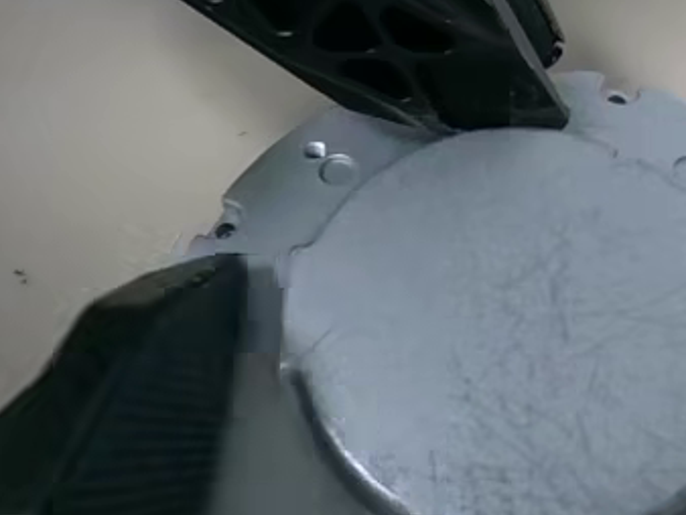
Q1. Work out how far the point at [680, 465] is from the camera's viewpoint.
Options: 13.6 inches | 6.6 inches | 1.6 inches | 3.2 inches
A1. 3.2 inches

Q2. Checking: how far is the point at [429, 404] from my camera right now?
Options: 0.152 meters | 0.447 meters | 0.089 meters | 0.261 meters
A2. 0.089 meters

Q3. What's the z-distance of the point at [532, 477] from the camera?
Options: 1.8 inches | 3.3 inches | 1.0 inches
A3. 3.3 inches

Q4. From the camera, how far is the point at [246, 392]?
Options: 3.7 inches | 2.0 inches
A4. 3.7 inches

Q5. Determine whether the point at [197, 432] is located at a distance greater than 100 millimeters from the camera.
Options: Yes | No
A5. No

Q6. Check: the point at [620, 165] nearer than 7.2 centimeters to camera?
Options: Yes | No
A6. No

